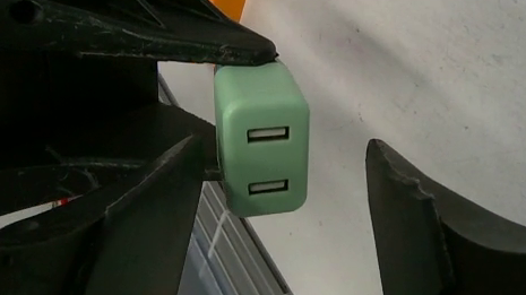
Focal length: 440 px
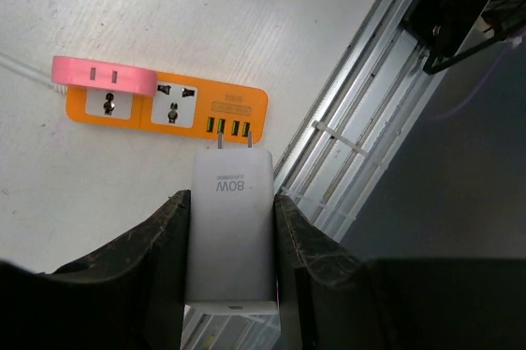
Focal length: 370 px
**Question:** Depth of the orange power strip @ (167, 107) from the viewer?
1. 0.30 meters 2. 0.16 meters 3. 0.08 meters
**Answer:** 1. 0.30 meters

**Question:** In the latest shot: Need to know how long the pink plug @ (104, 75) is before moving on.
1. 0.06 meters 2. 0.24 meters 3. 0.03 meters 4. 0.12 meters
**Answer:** 1. 0.06 meters

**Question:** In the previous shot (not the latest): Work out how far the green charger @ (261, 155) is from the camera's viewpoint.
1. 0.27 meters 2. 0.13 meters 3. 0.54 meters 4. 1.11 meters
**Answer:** 2. 0.13 meters

